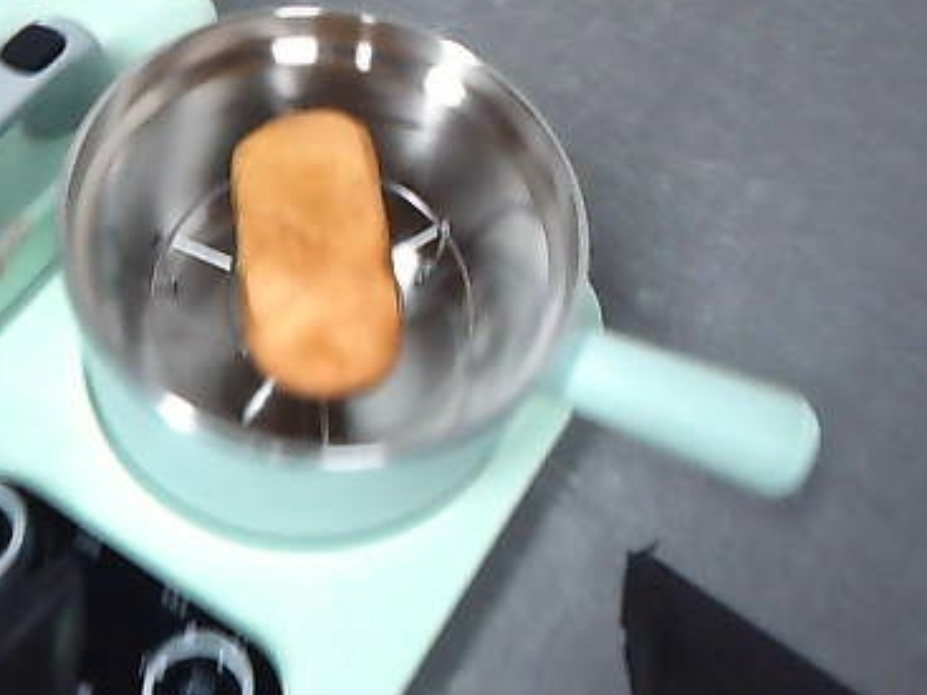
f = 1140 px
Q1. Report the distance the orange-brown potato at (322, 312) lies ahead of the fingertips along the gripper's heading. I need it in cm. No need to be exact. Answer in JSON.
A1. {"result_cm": 20}

